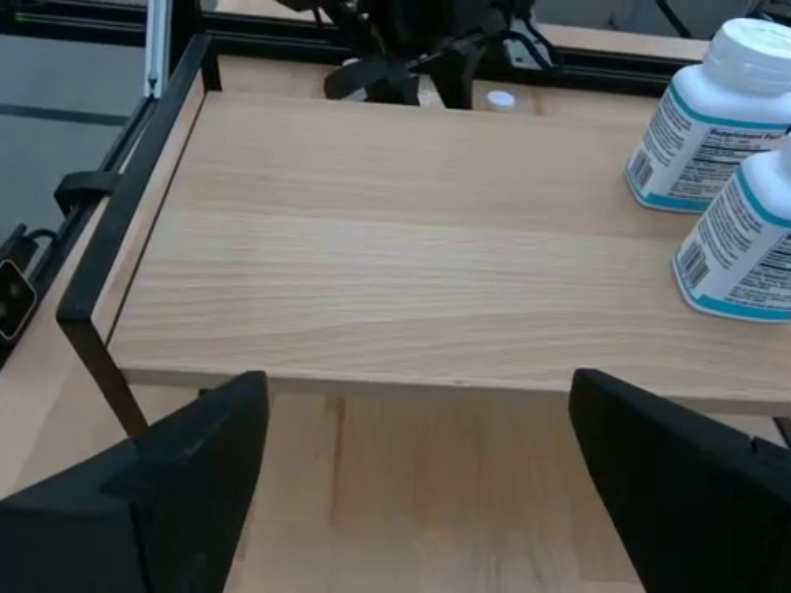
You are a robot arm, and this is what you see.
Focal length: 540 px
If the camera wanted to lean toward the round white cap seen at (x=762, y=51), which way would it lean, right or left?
Right.
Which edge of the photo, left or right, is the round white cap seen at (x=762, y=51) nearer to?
Right.
